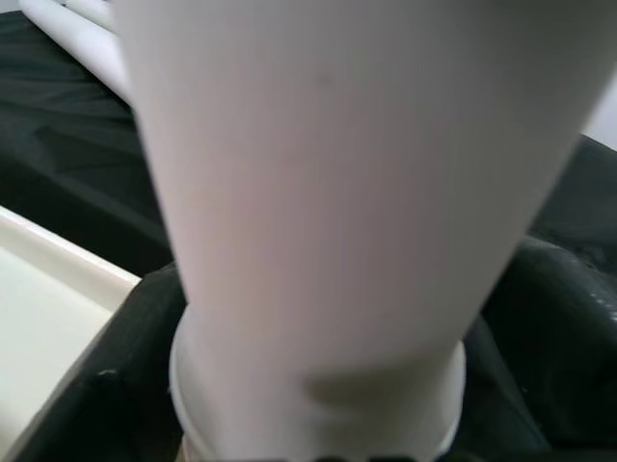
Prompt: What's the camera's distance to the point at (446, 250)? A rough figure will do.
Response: about 58 millimeters

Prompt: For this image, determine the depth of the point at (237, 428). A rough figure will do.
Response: about 61 millimeters

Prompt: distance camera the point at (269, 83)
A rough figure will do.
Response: about 46 millimeters

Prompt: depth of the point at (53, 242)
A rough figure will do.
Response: about 180 millimeters

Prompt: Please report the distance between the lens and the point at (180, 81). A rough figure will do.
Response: about 52 millimeters

